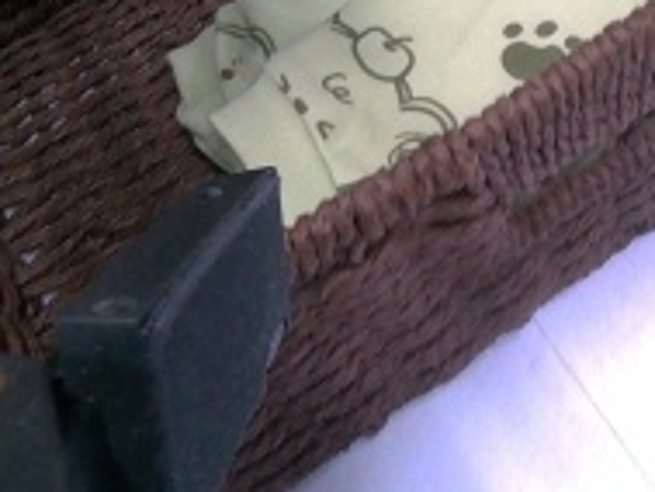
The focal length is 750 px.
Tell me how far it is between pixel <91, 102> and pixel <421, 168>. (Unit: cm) My estimate is 23.3 cm.
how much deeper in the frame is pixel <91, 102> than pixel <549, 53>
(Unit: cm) Pixel <91, 102> is 10.2 cm farther back.
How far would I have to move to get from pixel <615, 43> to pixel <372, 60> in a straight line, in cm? About 12.3 cm apart.
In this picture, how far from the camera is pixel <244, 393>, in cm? Close to 8.9 cm.
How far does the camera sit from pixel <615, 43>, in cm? I'd say 13.1 cm.
